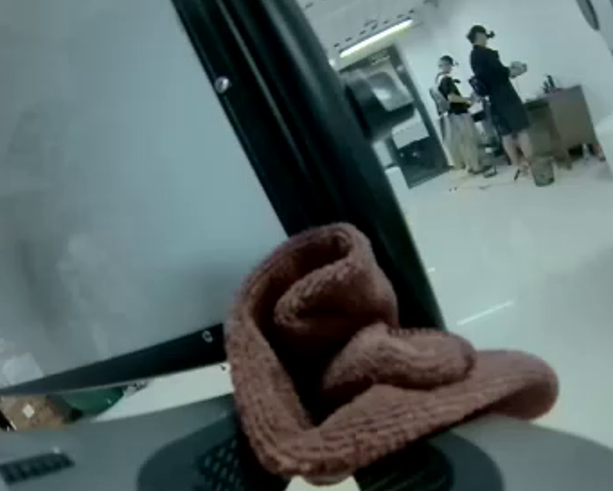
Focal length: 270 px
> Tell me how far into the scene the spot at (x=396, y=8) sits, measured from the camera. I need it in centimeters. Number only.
320.1
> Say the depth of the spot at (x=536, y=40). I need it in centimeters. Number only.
175.9
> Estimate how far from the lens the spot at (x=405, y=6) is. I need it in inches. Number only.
125.5
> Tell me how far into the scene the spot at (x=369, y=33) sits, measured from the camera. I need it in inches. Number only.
149.3
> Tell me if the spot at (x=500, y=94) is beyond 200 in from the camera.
no
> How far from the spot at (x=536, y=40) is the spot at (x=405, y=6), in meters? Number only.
2.316
